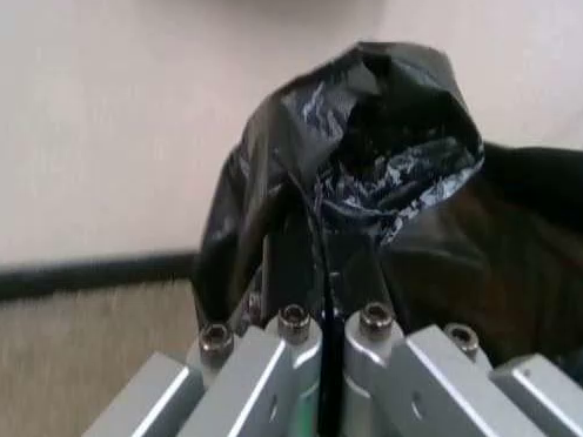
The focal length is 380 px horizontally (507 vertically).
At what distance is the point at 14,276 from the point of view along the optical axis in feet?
1.71

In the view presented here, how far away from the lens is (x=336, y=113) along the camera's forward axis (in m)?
0.14

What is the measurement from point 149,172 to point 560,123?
733 millimetres

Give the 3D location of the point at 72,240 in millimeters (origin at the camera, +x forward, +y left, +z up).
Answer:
(527, 313, -23)

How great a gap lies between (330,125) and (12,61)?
406 mm

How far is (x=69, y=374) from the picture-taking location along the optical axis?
0.51m

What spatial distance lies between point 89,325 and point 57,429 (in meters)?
0.12

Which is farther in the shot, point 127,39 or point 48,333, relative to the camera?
point 48,333

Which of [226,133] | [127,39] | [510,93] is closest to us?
[127,39]

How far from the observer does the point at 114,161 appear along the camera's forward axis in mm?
483

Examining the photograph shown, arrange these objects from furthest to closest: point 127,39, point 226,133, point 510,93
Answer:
point 510,93
point 226,133
point 127,39

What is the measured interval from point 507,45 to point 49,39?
61.5 cm

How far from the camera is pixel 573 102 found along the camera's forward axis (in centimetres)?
70.5

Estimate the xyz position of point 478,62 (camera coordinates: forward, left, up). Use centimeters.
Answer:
(58.6, -28.4, 17.7)

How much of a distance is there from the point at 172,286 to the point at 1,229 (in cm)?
24.4

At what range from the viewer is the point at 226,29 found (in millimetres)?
439

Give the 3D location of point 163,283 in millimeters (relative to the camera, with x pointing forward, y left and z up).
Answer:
(620, 211, -81)

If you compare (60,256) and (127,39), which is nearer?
(127,39)

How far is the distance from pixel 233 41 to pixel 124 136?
164 millimetres

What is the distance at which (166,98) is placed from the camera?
1.511 ft

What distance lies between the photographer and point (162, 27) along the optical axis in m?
0.42

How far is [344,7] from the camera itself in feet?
1.55
